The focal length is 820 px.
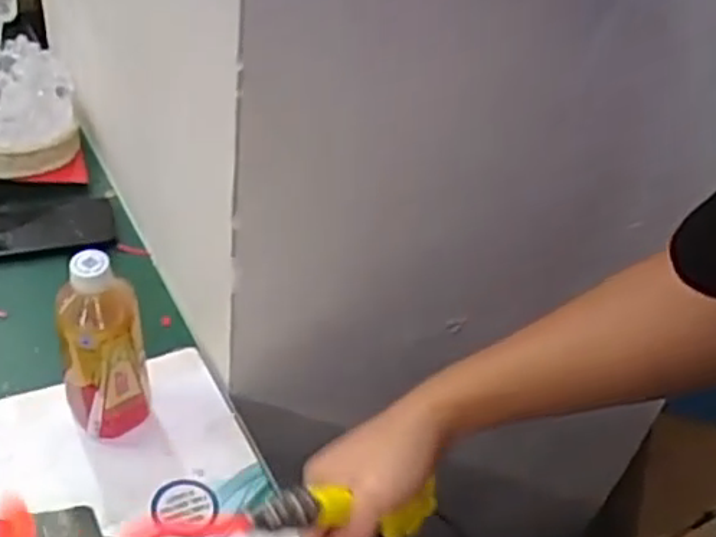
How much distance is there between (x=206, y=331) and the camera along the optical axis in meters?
0.758

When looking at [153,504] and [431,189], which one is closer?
[153,504]

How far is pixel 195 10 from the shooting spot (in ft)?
1.855

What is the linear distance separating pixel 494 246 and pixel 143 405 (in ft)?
1.297

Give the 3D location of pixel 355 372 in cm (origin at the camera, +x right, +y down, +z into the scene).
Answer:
(-0.7, 10.2, 81.2)

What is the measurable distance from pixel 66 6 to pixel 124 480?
20.86 inches

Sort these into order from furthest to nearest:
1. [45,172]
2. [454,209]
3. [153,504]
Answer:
[45,172], [454,209], [153,504]

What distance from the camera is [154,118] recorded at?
0.733 metres

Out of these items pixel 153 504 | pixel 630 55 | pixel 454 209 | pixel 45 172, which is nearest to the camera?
pixel 153 504

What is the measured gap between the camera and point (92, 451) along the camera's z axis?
674 millimetres

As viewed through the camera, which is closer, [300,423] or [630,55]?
[630,55]

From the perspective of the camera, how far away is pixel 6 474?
0.642m

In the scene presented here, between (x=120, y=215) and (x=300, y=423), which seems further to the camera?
(x=120, y=215)

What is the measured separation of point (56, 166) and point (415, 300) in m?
0.454

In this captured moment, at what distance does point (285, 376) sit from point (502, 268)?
10.39 inches

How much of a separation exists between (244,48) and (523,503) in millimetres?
833

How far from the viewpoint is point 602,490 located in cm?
129.7

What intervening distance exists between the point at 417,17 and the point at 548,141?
8.80 inches

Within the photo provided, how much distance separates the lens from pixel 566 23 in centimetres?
72.1

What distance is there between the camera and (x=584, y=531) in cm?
138.3

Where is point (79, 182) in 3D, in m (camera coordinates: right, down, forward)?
(-0.332, -0.105, 0.946)

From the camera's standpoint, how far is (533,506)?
1.194 m

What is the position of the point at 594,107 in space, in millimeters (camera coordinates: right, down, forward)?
(191, -135, 786)
